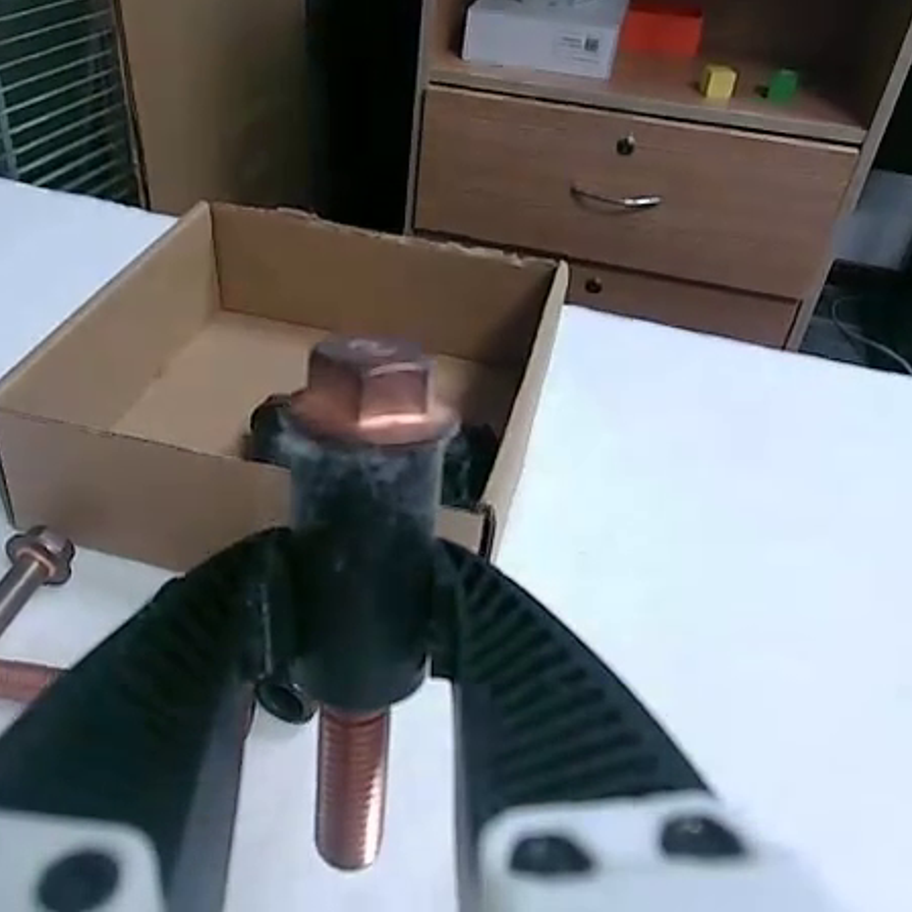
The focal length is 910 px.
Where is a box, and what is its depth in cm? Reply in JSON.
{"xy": [564, 37], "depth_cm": 108.3}
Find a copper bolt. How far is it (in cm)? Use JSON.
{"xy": [353, 739], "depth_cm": 12.7}
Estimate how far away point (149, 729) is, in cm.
9.0
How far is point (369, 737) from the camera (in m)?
0.128
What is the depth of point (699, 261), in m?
1.118
